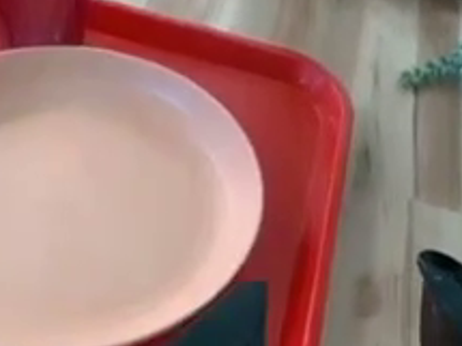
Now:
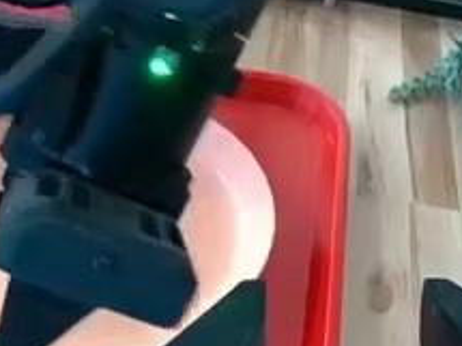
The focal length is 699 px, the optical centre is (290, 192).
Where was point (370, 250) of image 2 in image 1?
[362, 248]
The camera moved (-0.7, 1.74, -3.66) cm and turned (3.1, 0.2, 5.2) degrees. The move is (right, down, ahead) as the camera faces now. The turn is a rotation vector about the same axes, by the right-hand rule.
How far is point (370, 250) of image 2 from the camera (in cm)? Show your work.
In image 1: (362, 248)
Lens distortion: small
With the camera's turn undone = (362, 248) rotated by (-3.1, -0.2, -5.2) degrees = (366, 279)
Disparity in y = 279 - 250 = 29 px
Pixels from centre = 279 - 192 = 87 px
Depth = (focal length · move down - pixels from centre · move ahead) / disparity = (699 · 1.74 - 87 · (-3.66)) / 29 = (1216.26 - (-318.42)) / 29 = 1534.68 / 29 = 52.9 cm
